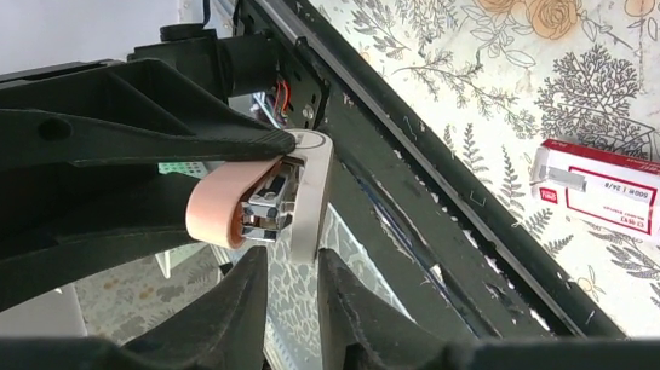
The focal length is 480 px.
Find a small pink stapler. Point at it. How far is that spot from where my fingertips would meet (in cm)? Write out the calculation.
Where the fingertips would meet: at (292, 250), depth ≈ 14.9 cm
Small pink stapler: at (244, 201), depth ≈ 15.5 cm
Ahead = object depth - fingertip depth = 15.5 - 14.9 = 0.6 cm
Right of the fingertips ≈ -1.6 cm
Down from the fingertips ≈ -1.5 cm
Total distance = √(ahead² + right² + down²) = √(0.6² + (-1.6)² + (-1.5)²) = 2.3 cm
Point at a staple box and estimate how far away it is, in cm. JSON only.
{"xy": [620, 192], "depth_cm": 23.1}
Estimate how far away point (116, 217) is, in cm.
18.2
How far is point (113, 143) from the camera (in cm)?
15.9
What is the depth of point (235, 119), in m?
0.187
